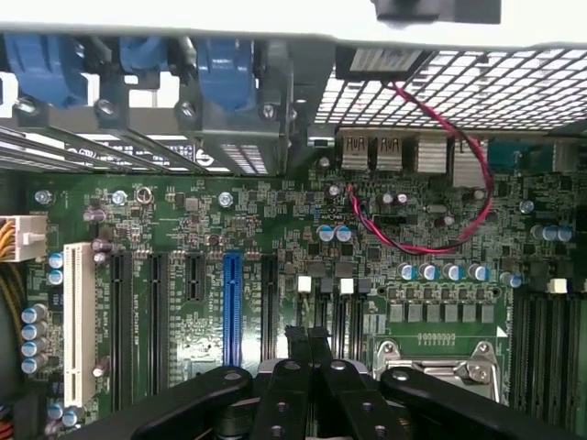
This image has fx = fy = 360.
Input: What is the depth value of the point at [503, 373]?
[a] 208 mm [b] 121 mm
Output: [a] 208 mm
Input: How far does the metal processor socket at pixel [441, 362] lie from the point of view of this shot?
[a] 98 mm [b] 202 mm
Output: [b] 202 mm
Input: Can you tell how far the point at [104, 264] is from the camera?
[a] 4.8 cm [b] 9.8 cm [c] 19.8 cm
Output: [c] 19.8 cm
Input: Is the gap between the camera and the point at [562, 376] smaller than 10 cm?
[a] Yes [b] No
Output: [b] No
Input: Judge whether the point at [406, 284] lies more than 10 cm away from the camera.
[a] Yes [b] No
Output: [a] Yes
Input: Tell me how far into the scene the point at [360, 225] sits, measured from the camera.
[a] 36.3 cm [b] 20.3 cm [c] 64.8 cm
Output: [b] 20.3 cm
